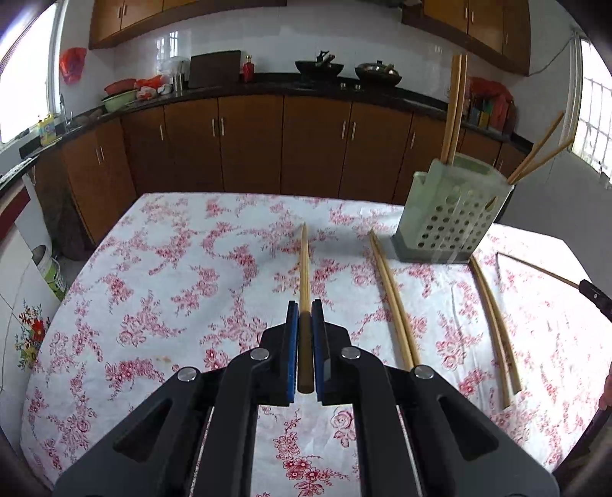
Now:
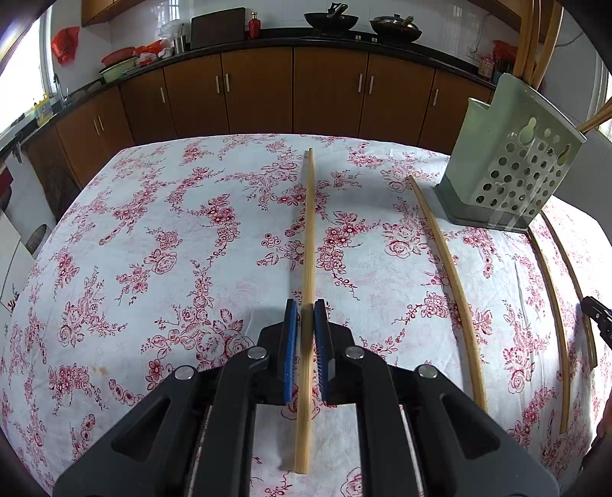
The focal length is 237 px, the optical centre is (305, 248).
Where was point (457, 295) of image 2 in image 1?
[399, 308]
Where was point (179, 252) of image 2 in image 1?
[218, 283]
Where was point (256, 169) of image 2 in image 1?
[264, 226]
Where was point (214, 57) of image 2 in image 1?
[211, 101]
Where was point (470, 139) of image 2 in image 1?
[413, 203]
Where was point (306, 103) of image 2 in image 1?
[294, 149]
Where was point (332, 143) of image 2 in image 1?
[318, 205]
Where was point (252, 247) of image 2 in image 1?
[268, 281]
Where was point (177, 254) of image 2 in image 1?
[217, 284]
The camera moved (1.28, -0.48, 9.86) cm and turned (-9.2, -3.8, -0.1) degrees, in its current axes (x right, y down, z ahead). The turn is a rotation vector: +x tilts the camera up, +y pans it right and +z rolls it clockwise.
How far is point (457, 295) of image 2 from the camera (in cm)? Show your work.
In image 1: (399, 308)
Lens distortion: too large to triangulate
Estimated depth ≈ 13.2 cm
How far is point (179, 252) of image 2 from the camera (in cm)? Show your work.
In image 1: (218, 283)
Lens distortion: too large to triangulate
Estimated depth ≈ 15.2 cm
